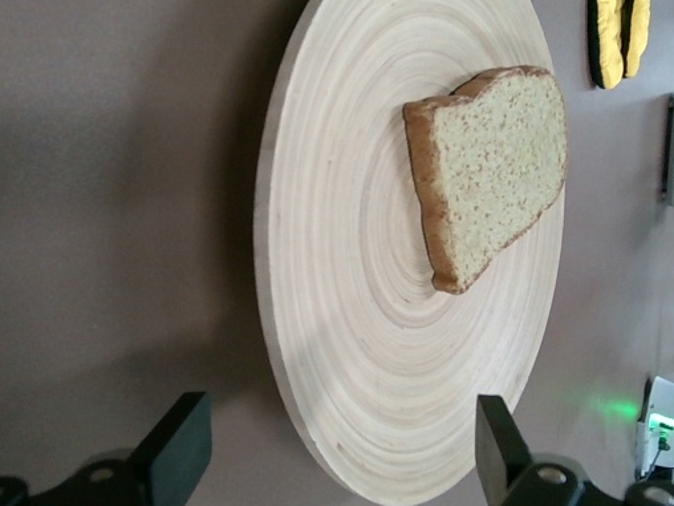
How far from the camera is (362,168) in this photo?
25.3cm

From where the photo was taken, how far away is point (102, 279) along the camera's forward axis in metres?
0.18

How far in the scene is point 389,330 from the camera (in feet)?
0.94

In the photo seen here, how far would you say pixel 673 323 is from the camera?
141.4 cm

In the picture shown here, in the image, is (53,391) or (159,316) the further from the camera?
(159,316)

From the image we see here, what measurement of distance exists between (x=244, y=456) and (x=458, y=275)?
0.15 m

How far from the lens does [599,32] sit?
54.5 cm

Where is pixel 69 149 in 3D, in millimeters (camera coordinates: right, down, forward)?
(-85, -33, 168)

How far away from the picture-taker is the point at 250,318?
23.5 cm

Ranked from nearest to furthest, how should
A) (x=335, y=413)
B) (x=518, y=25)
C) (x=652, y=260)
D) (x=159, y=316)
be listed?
(x=159, y=316) → (x=335, y=413) → (x=518, y=25) → (x=652, y=260)

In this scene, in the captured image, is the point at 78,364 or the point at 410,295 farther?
the point at 410,295

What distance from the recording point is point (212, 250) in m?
0.21

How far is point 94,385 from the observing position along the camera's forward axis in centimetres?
18.4

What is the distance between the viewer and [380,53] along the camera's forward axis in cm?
24.3

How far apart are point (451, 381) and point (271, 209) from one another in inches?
8.11

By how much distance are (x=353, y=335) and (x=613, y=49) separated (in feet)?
1.74

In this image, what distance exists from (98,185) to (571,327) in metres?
0.58

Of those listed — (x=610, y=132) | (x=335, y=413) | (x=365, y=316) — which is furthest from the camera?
(x=610, y=132)

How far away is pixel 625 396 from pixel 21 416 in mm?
1025

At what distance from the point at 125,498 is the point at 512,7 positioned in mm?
327

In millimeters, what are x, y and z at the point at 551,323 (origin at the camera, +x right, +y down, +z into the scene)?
(237, 78, 554)

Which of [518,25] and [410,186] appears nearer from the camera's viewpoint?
[410,186]

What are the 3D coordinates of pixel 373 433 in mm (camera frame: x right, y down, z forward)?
(19, 90, 259)
